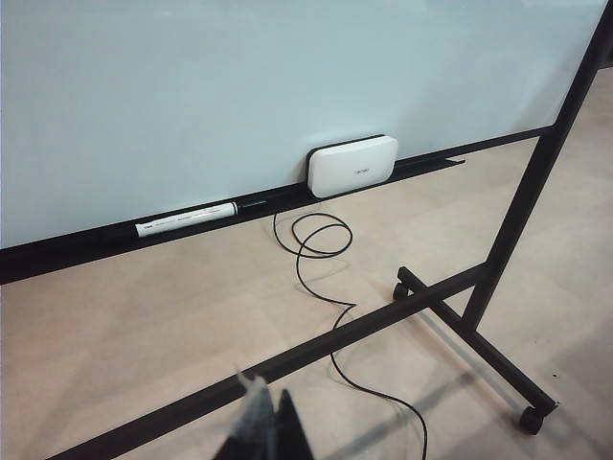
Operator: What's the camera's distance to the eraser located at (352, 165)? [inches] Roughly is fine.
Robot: 21
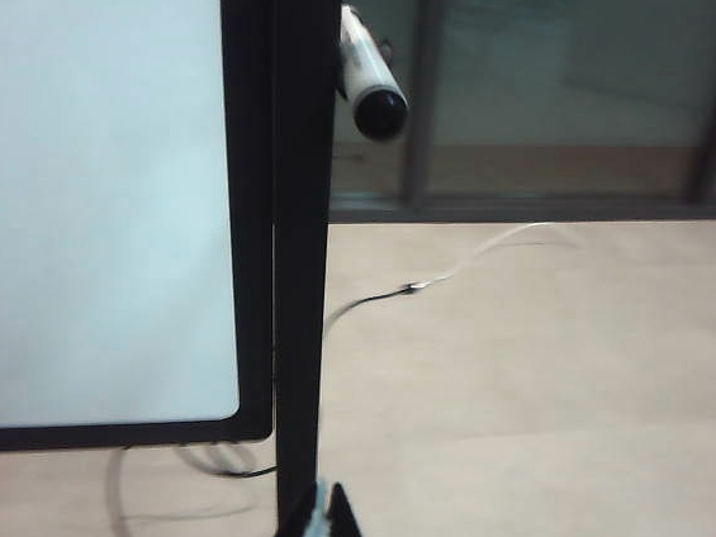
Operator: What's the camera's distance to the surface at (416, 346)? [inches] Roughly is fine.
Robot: 56
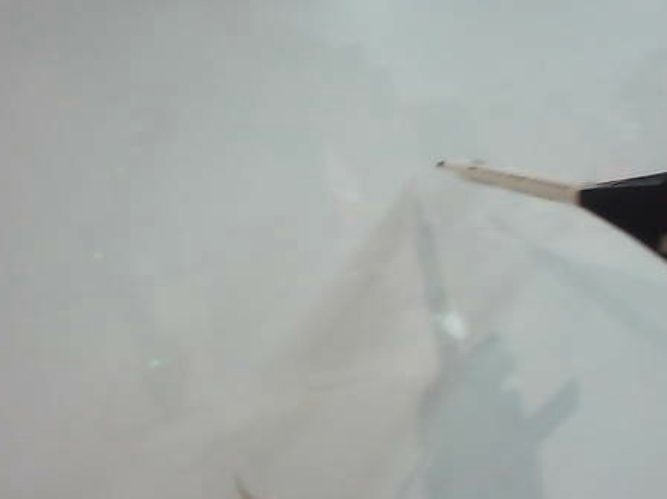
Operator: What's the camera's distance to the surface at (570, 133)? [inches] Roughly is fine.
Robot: 22
